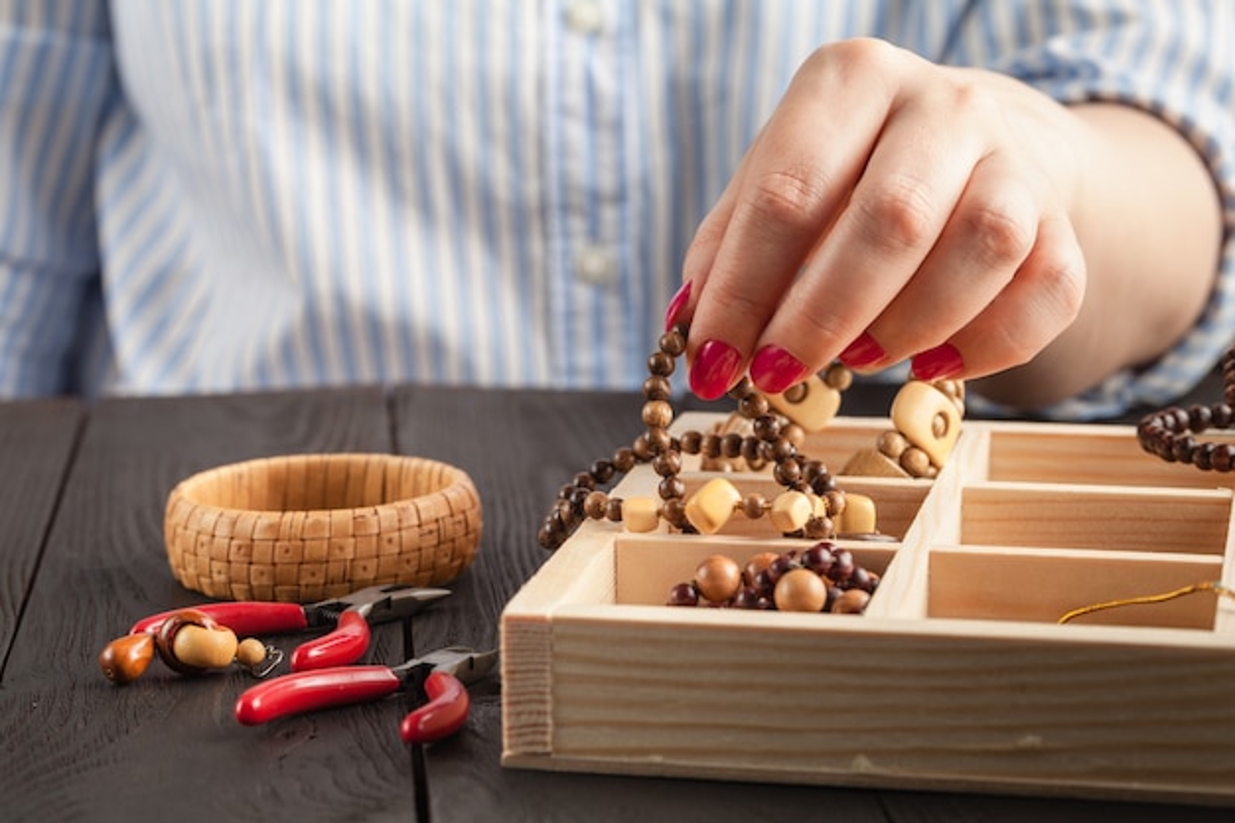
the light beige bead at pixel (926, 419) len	2.3 cm.
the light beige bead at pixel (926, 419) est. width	1.6 cm.
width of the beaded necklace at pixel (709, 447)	6.8 cm.
